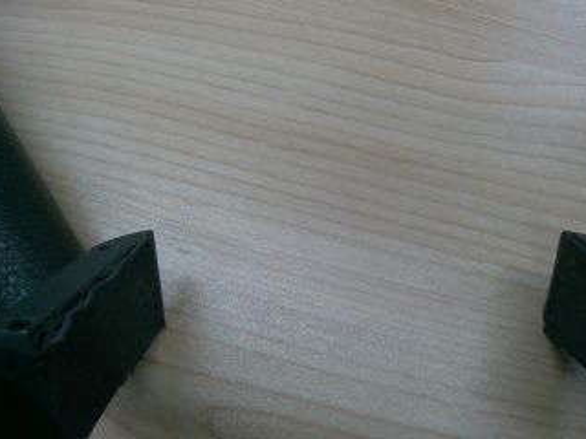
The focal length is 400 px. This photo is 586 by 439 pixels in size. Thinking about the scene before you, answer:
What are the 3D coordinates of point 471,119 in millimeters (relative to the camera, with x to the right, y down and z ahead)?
(54, -30, 118)

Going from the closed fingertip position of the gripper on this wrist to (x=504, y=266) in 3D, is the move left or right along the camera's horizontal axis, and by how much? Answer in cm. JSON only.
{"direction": "right", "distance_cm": 3.7}

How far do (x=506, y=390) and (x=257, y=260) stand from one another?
6.5 centimetres

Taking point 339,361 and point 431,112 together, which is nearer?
point 339,361

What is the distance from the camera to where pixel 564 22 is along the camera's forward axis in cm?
13.5

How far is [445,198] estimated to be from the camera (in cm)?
10.6

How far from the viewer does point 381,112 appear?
121mm

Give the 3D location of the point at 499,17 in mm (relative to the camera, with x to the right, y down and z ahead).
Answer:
(74, -73, 138)

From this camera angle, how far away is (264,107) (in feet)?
0.407

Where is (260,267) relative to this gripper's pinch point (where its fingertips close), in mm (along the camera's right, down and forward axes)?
(-24, 4, -11)

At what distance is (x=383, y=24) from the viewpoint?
139mm

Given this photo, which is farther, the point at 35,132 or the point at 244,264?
the point at 35,132

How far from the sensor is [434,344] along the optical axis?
0.294ft

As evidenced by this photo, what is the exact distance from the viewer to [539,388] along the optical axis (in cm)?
8.4

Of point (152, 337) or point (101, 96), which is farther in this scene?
point (101, 96)

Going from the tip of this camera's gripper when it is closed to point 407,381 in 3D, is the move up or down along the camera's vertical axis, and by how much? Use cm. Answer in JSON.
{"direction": "down", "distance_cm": 2.7}

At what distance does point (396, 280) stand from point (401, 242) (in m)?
0.011

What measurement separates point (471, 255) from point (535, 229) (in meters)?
0.020

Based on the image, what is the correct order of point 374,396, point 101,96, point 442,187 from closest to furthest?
point 374,396 < point 442,187 < point 101,96

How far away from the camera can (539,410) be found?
0.082 metres

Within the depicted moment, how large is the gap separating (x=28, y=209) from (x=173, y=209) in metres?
0.032

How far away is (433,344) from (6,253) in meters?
0.094

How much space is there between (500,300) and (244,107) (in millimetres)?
91

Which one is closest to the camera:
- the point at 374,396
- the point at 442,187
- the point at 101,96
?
the point at 374,396

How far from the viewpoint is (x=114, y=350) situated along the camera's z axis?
0.226 ft

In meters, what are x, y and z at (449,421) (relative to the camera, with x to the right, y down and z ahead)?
(0.034, 0.043, 0.083)

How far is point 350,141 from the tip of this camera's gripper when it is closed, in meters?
0.032
